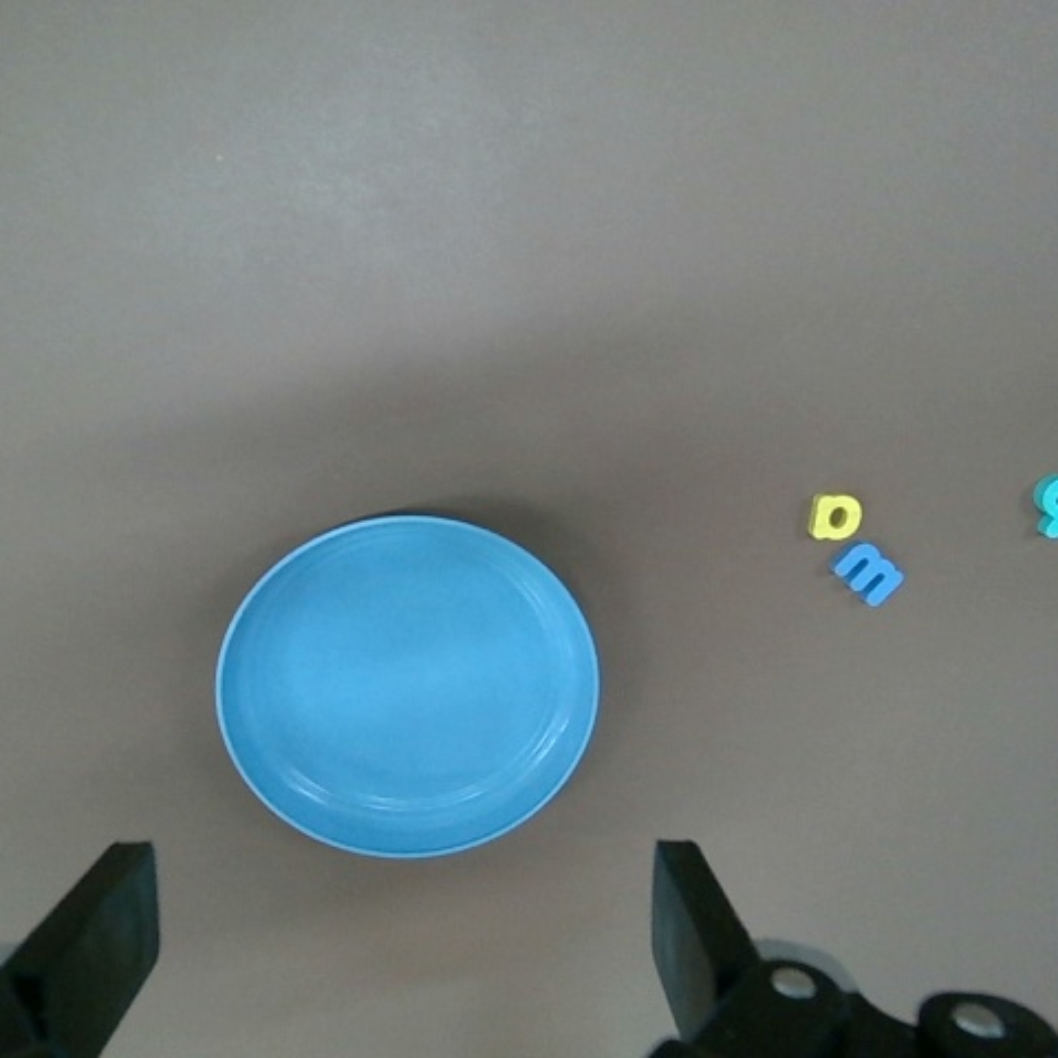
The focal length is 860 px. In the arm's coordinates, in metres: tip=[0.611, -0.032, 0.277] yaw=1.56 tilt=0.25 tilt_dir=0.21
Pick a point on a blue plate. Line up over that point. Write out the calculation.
Blue plate: at (406, 682)
Spot straight below the gripper: (405, 477)
Gap right in the picture ≈ -0.004 m
Gap up in the picture ≈ -0.112 m
Picture right, in the arm's axes = (cos(yaw), sin(yaw)) = (cos(1.56), sin(1.56)) = (0.011, 1.000)
Picture up, in the arm's axes = (-sin(yaw), cos(yaw)) = (-1.000, 0.011)
Move = gap right · picture right + gap up · picture up = -0.004 · (0.011, 1.000) + (-0.112) · (-1.000, 0.011) = (0.112, -0.005) m
New position = tip + move = (0.611, -0.032) + (0.112, -0.005) = (0.723, -0.037) m
Length of the move = √(0.112² + (-0.005)²) = 0.112 m
Lined up before the move (within 0.02 m)? 0.112 ≥ 0.02, so no
